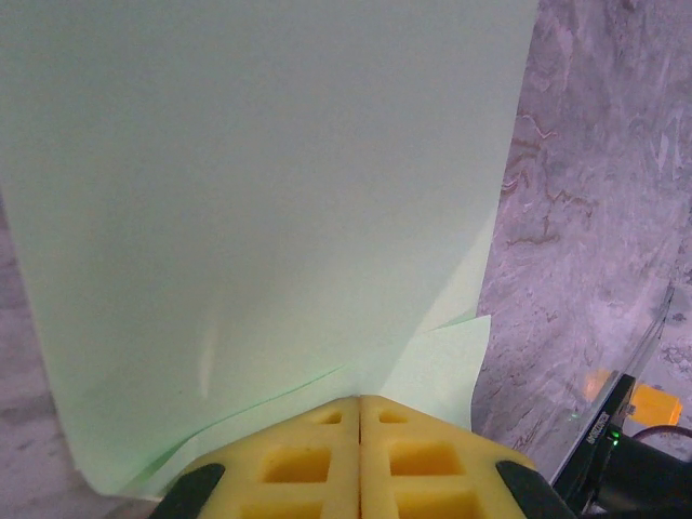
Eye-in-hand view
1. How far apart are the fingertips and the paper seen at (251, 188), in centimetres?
5.7cm.
